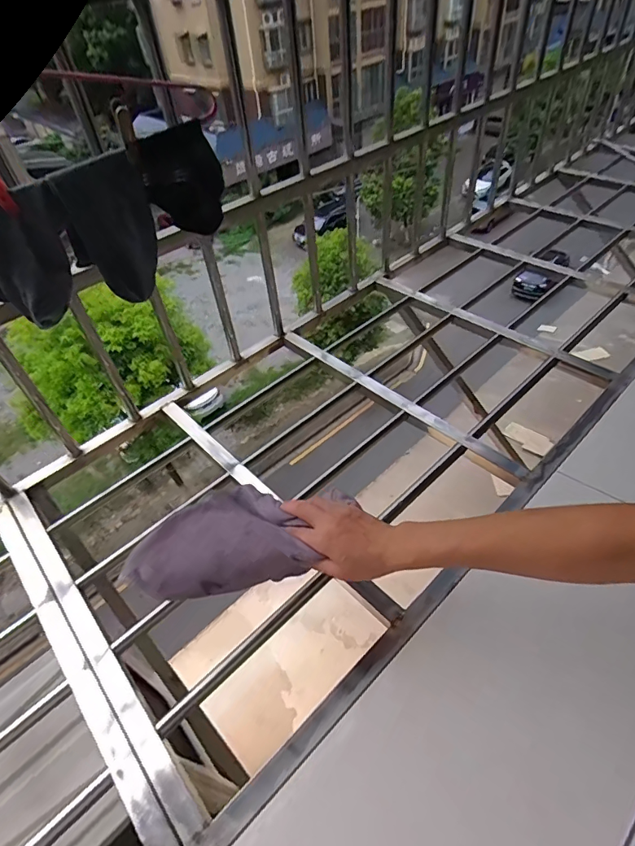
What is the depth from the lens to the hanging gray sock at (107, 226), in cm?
49.4
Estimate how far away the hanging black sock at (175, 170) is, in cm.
50.5
